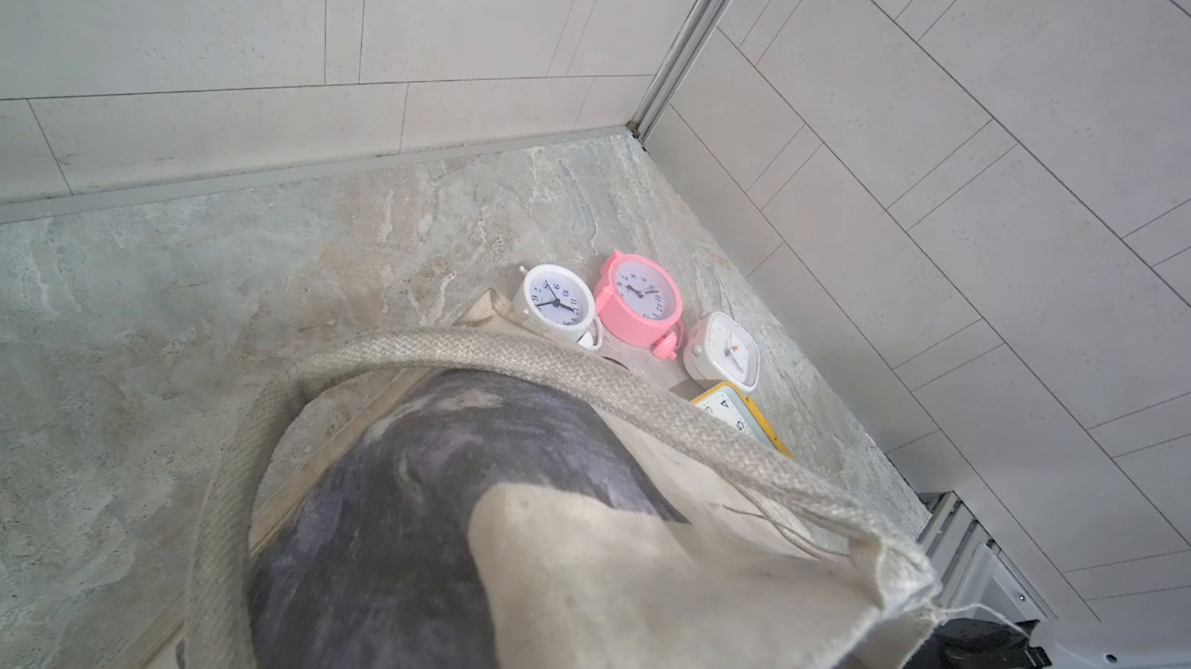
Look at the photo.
[request] the pink clock at (635,291), width
[reply] 4.2 inches
[request] Need depth of the pink clock at (635,291) from the camera.
[reply] 23.7 inches
[request] Work out how far the white alarm clock at (719,353) is from the camera's viewpoint.
[reply] 23.5 inches
